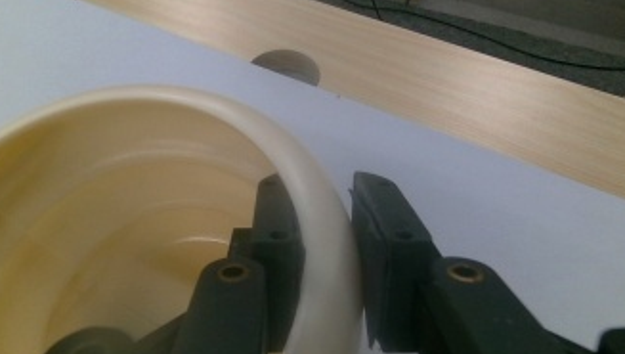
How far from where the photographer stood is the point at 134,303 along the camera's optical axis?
0.161 m

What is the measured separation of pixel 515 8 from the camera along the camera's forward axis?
1432mm

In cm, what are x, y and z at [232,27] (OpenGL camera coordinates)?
(-5.9, 10.9, -30.1)

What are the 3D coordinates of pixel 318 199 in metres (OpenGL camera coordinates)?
(0.001, -0.005, -0.092)

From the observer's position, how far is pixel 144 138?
151 mm

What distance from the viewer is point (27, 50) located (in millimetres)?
246

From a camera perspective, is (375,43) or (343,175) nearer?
(343,175)

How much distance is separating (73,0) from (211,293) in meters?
0.290

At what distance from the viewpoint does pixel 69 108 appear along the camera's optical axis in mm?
132

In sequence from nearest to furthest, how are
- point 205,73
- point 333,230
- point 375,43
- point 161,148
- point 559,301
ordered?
point 333,230, point 161,148, point 559,301, point 205,73, point 375,43

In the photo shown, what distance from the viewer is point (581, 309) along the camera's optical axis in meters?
0.180

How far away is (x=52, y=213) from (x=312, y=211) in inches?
4.67

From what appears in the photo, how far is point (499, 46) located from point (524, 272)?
132.8 cm

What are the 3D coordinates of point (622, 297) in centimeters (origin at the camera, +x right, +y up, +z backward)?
(13.1, -5.1, -18.4)

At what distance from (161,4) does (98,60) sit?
0.091 m

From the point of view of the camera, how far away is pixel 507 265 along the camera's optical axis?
0.621 ft

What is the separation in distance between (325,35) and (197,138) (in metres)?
0.185

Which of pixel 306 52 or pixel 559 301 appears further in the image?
pixel 306 52

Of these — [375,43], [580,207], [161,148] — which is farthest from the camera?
[375,43]

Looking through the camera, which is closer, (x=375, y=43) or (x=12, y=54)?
(x=12, y=54)

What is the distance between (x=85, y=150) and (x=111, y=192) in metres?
0.020

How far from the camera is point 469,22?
54.65 inches

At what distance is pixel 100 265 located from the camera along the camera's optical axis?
162 mm
